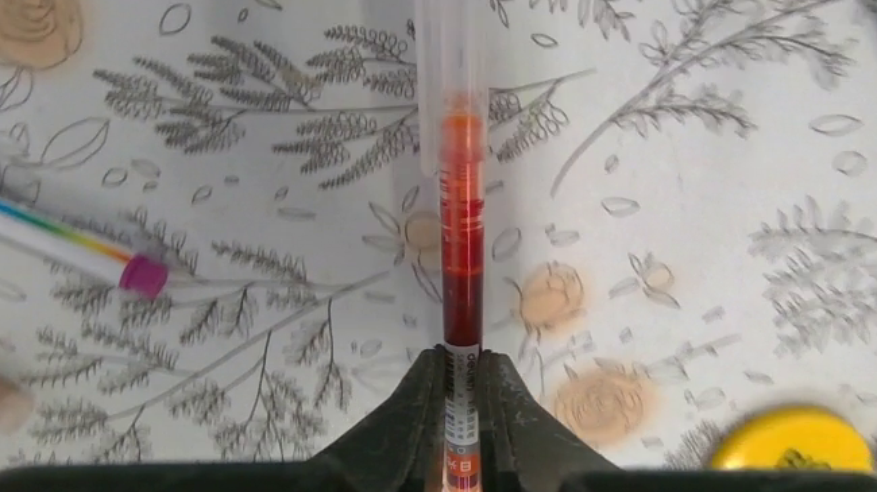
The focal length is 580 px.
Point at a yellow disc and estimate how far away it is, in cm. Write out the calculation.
Position in the image: (795, 438)
Edge pixels: (728, 436), (863, 439)
Size in pixels = √((863 - 728)² + (439 - 436)²) = 135 px
True size ≈ 4.0 cm
Distance from the camera = focal length × true size / size in pixels = 580 × 4.0 / 135 = 17.2 cm
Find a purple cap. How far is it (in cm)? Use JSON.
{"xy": [147, 274], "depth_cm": 14.8}
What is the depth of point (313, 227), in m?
0.15
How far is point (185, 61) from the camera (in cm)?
13.4
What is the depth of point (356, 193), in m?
0.15
